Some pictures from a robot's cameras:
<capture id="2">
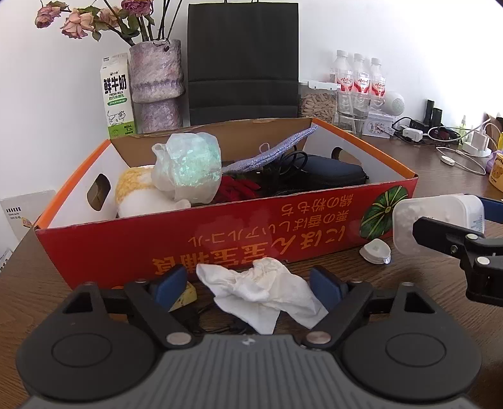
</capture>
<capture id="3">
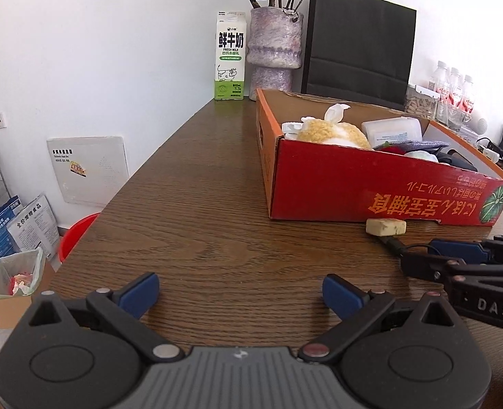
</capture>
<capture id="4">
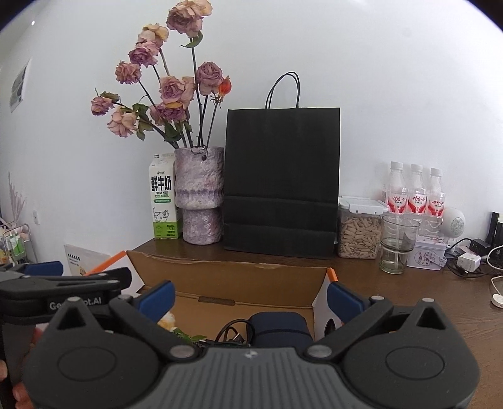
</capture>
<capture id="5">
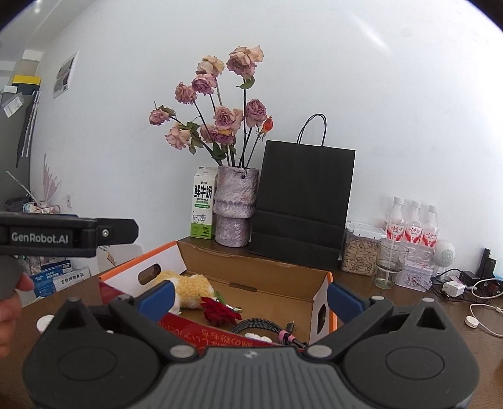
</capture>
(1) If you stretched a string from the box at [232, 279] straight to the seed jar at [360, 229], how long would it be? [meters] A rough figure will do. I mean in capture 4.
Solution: 0.30 m
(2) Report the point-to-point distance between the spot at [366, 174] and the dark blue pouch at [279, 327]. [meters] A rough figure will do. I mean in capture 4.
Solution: 0.46 m
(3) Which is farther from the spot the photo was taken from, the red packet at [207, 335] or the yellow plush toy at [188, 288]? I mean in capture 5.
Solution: The yellow plush toy
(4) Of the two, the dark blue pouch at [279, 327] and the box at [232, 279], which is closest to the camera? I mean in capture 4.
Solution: The dark blue pouch
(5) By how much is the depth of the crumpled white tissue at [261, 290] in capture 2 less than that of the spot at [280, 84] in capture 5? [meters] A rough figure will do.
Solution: 0.53 m
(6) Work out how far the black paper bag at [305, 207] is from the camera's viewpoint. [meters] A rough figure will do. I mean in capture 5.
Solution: 0.61 m
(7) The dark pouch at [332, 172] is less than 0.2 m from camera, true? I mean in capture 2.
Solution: No
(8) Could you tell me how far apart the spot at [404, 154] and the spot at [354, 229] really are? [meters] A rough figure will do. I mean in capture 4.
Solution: 0.25 m
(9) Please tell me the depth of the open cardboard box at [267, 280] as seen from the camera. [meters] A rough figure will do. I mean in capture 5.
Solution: 0.45 m
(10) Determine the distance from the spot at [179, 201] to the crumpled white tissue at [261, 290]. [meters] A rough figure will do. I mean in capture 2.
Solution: 0.10 m
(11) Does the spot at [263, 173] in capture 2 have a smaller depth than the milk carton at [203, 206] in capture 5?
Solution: Yes
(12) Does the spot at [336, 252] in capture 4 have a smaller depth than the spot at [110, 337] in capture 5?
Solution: No
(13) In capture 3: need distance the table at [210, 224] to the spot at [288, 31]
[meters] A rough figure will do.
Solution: 0.50 m
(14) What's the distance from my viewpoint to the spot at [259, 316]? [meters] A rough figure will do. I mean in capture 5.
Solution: 0.38 m
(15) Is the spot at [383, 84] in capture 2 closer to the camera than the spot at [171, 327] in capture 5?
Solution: No
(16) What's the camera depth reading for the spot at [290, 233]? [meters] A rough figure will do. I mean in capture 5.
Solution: 0.63 m
